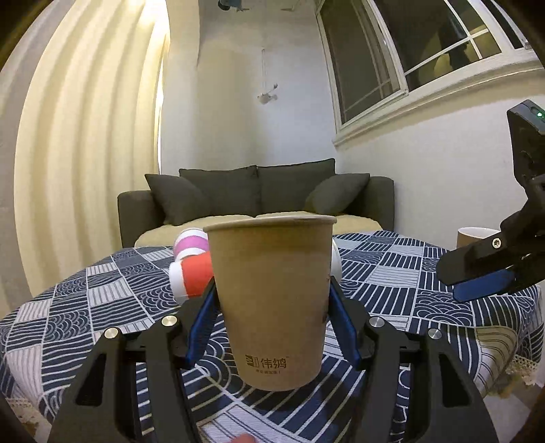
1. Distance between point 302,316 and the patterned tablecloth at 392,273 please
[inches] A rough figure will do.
That's roughly 10in.
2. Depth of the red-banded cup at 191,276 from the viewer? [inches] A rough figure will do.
8in or so.
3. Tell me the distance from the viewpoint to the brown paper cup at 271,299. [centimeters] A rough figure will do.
About 8cm from the camera.
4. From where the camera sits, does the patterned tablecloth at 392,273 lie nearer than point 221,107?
Yep
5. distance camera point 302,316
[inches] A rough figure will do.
It's 3in away.
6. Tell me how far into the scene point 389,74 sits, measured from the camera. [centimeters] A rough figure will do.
That's 73cm.
